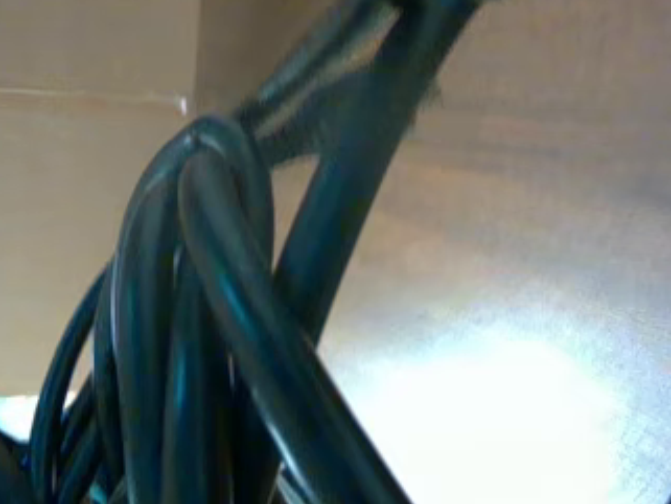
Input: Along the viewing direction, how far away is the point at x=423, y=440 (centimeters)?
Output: approximately 49.5 cm
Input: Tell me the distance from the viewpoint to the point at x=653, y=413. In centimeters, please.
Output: approximately 35.2 cm
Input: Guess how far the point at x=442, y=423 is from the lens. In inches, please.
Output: approximately 18.8 in
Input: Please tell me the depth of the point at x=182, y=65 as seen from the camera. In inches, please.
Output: approximately 34.0 in
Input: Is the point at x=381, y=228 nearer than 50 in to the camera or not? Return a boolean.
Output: true
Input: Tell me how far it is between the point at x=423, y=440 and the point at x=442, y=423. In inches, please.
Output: approximately 1.0 in
